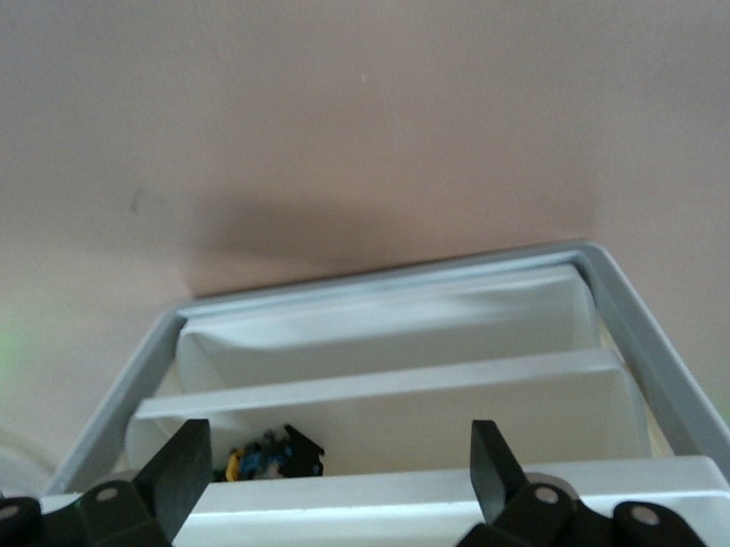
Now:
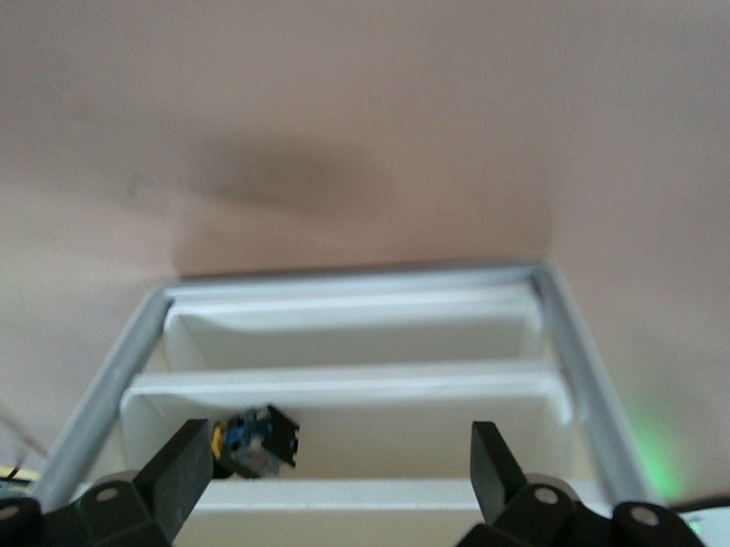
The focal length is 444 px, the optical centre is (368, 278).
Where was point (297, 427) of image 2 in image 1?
[320, 450]
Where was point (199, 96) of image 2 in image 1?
[190, 94]
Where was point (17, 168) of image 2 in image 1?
[25, 195]
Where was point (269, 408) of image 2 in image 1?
[287, 429]
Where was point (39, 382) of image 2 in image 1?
[70, 423]
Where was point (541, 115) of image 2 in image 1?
[561, 66]
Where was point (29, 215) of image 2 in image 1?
[41, 245]
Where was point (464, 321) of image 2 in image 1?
[502, 319]
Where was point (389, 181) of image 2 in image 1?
[399, 166]
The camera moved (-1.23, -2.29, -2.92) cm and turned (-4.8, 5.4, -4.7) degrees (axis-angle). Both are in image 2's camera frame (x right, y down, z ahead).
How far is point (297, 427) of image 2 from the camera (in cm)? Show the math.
Match in image 1: (320, 450)
Lens distortion: small
Corrected for the turn = (320, 450) rotated by (4.8, -5.4, 4.7) degrees = (267, 405)
Disparity in x = 267 - 297 = -30 px
Pixels from centre = 267 - 368 = -101 px
Depth = (focal length × move right - pixels from centre × move ahead) / disparity = (444 × (-1.23) - (-101) × (-2.92)) / (-30) = (-546.12 - 294.92) / (-30) = -841.04 / (-30) = 28.0 cm
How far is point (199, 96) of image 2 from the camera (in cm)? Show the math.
Match in image 1: (190, 94)
Lens distortion: small
Corrected for the turn = (190, 94) rotated by (4.8, -5.4, 4.7) degrees = (150, 22)
Disparity in y = 22 - 96 = -74 px
Pixels from centre = 22 - 278 = -256 px
Depth = (focal length × move down - pixels from centre × move ahead) / disparity = (444 × (-2.29) - (-256) × (-2.92)) / (-74) = (-1016.76 - 747.52) / (-74) = -1764.28 / (-74) = 23.8 cm
